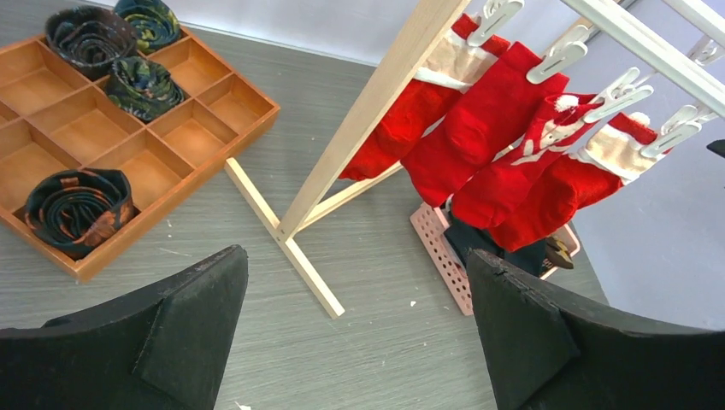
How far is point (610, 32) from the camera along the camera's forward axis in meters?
0.267

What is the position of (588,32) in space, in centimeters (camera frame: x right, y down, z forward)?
(17.7, -13.7, 28.6)

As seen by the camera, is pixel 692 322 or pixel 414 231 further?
pixel 692 322

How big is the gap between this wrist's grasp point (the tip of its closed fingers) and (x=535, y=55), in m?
0.266

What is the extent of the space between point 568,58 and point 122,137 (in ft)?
1.691

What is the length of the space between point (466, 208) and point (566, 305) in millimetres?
424

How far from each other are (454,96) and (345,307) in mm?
323

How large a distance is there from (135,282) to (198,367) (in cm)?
39.4

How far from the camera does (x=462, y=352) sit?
0.585 metres

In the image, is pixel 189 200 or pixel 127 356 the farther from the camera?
pixel 189 200

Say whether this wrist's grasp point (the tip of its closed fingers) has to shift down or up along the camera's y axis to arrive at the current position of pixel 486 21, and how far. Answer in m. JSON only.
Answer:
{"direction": "up", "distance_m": 0.163}

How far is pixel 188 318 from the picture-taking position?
97mm

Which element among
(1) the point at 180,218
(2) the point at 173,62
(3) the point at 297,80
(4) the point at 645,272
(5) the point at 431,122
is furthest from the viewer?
(4) the point at 645,272

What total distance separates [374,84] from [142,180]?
349 mm

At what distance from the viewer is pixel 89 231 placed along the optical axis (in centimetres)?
37.0

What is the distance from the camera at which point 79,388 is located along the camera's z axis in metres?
0.061

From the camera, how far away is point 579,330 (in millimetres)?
71

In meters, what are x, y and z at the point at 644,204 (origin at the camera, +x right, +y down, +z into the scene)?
(0.601, -0.006, 0.778)

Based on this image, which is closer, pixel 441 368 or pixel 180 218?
pixel 180 218

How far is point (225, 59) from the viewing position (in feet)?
2.053

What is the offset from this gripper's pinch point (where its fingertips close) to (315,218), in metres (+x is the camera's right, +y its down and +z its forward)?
(-0.066, -0.002, 0.403)

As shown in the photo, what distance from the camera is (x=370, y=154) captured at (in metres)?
0.435

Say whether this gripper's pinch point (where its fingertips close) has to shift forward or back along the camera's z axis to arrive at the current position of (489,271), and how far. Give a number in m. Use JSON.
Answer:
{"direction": "back", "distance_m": 0.029}

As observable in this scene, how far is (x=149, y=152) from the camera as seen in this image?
0.485 metres

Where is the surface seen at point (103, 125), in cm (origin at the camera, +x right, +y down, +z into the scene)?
(-33.6, -10.7, 47.6)

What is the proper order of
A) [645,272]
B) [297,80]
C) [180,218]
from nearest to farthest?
[180,218]
[297,80]
[645,272]

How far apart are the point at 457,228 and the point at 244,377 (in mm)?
359
